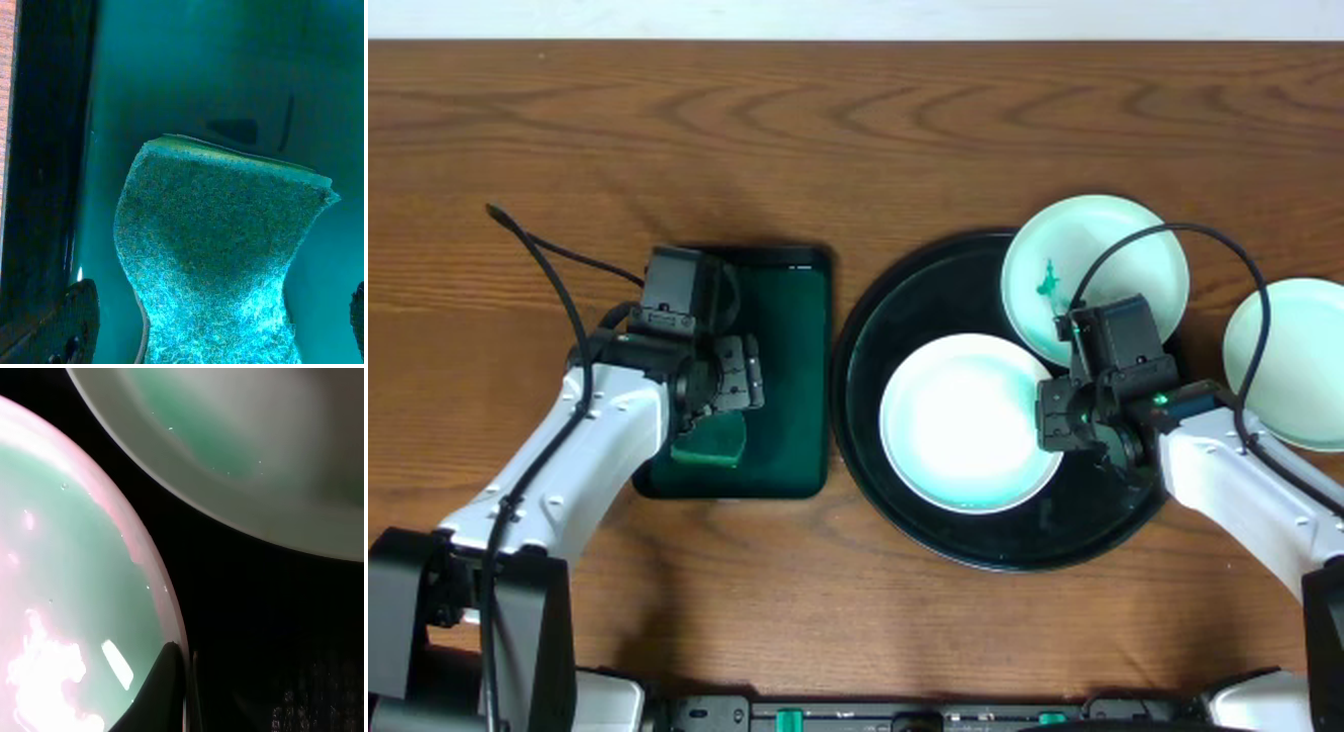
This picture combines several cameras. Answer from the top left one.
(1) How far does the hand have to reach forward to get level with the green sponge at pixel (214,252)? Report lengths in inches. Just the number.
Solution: 0.6
